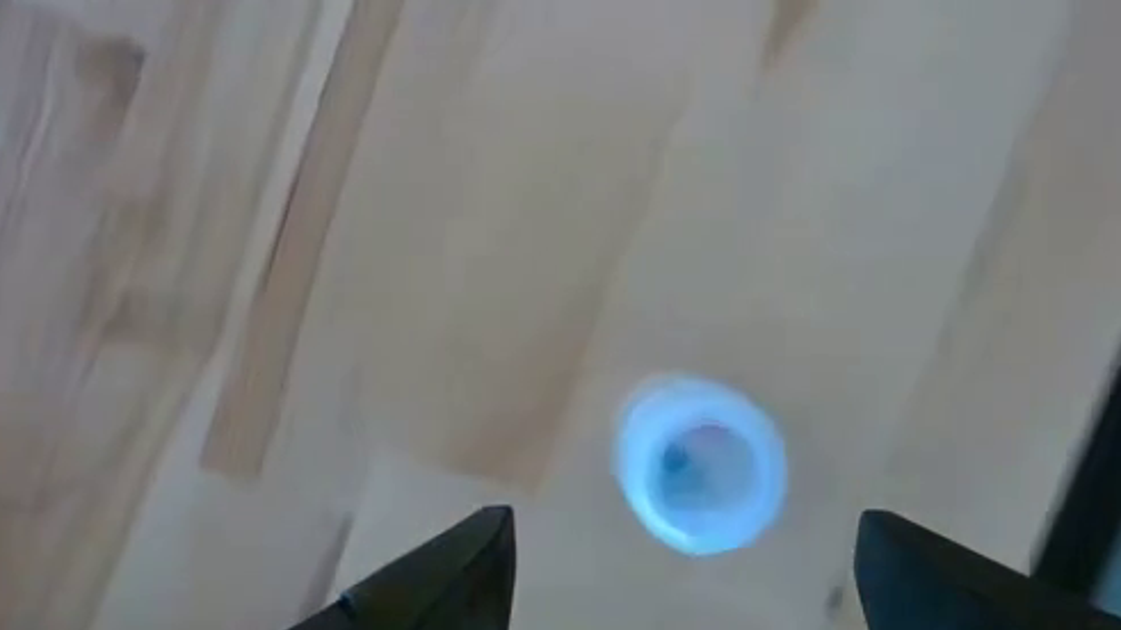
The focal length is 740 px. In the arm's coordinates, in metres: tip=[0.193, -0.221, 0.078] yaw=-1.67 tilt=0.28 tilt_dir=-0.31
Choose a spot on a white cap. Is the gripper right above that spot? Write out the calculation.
White cap: at (699, 466)
Where the gripper would land: (647, 454)
Offset right in the image ≈ 0.015 m
Offset up in the image ≈ -0.003 m
Image right, in the arm's axes = (cos(yaw), sin(yaw)) = (cos(-1.67), sin(-1.67)) = (-0.099, -0.995)
Image up, in the arm's axes = (-sin(yaw), cos(yaw)) = (0.995, -0.099)
Move = offset right · image right + offset up · image up = 0.015 · (-0.099, -0.995) + (-0.003) · (0.995, -0.099) = (-0.004, -0.015) m
Target = tip + move = (0.193, -0.221) + (-0.004, -0.015) = (0.189, -0.236) m
Length of the move = √((-0.004)² + (-0.015)²) = 0.016 m
Lined up (within 0.02 m)? 0.016 < 0.02, so yes
